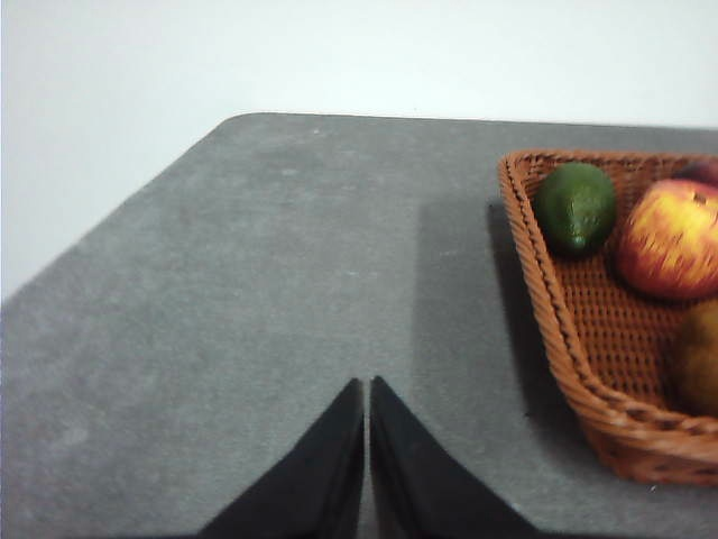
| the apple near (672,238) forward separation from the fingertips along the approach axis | 181 mm. |
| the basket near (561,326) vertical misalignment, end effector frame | 34 mm down. |
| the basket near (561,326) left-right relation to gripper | Right. |
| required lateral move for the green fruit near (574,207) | Right. |
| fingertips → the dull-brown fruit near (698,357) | 192 mm. |
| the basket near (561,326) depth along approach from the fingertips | 103 mm. |
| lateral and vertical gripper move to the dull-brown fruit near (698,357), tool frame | 153 mm to the right / 51 mm down. |
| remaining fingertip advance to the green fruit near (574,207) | 237 mm. |
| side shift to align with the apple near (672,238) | 176 mm to the right. |
